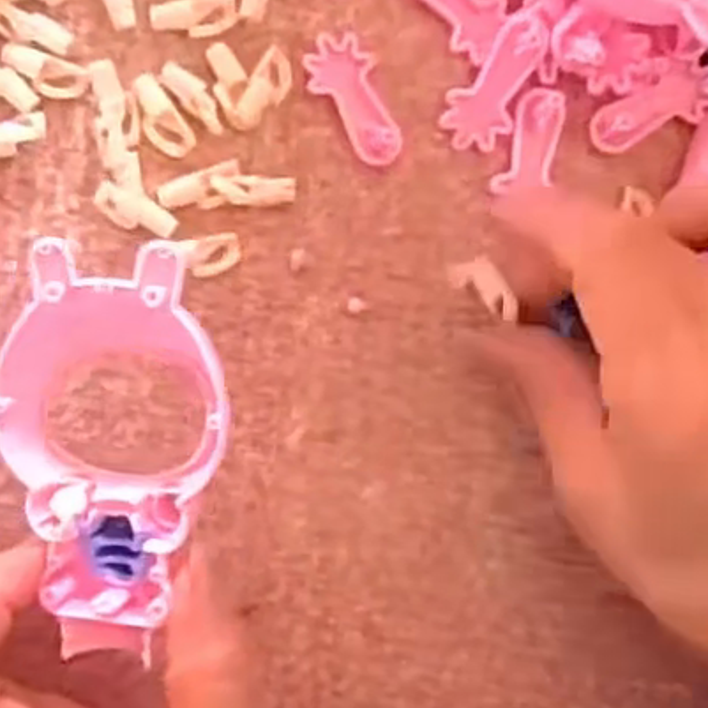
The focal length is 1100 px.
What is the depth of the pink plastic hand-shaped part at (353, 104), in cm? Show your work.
Opposite edges: (315, 40), (399, 154)
Real size ≈ 4.2 cm
Apparent size = √((399 - 315)² + (154 - 40)²) = 142 px
Distance from the camera = focal length × real size / apparent size = 1100 × 4.2 / 142 = 32.5 cm
